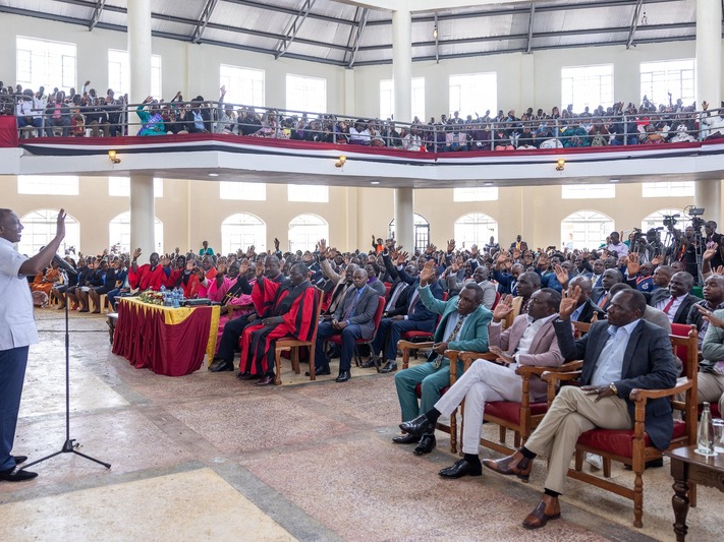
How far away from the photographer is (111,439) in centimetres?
529

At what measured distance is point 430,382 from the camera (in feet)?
16.3

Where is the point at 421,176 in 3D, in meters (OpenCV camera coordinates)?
(1.46, -2.34, 16.42)

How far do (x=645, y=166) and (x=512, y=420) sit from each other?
42.9ft

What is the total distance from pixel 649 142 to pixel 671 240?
14.6 ft

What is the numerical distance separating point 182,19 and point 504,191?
463 inches

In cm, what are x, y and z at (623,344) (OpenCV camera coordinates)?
(163, 46, 413)

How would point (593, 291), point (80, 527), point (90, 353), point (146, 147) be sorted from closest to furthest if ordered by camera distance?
point (80, 527)
point (593, 291)
point (90, 353)
point (146, 147)

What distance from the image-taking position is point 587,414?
12.6 feet

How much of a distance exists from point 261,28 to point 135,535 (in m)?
20.7

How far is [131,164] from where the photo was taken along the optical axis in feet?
45.7

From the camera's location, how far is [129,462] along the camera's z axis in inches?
187

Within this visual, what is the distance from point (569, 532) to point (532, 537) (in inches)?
8.9

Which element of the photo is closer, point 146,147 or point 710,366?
point 710,366

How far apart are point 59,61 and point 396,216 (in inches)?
432

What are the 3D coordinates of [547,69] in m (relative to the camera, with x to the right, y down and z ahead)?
(6.30, -6.85, 22.51)

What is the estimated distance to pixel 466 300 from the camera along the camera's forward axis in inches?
202

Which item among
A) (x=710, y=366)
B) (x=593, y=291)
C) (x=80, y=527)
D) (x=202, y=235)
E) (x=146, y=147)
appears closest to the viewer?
(x=80, y=527)

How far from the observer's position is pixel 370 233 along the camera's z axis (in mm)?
23280

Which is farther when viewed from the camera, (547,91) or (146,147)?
(547,91)

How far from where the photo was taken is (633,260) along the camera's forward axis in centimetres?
730

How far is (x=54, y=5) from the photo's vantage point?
19113 mm

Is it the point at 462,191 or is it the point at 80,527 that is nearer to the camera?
the point at 80,527
